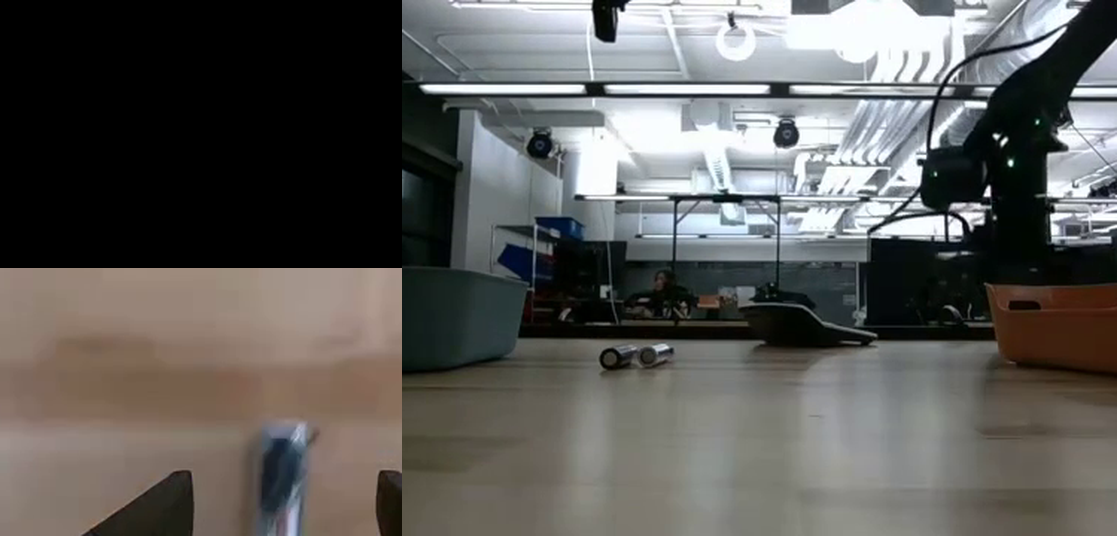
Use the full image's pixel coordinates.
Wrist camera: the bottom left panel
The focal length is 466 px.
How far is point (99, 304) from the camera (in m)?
0.118
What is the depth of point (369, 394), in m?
0.127
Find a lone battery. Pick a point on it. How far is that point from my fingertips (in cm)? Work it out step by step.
Where the fingertips would meet: pixel (293, 489), depth ≈ 10.9 cm
Lone battery: pixel (278, 516), depth ≈ 12.4 cm
Ahead = object depth − fingertip depth = 12.4 − 10.9 = 1.5 cm
Right of the fingertips ≈ -0.3 cm
Down from the fingertips ≈ 1.0 cm
Total distance = √(ahead² + right² + down²) = √(1.5² + (-0.3)² + 1.0²) = 1.8 cm
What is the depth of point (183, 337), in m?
0.120
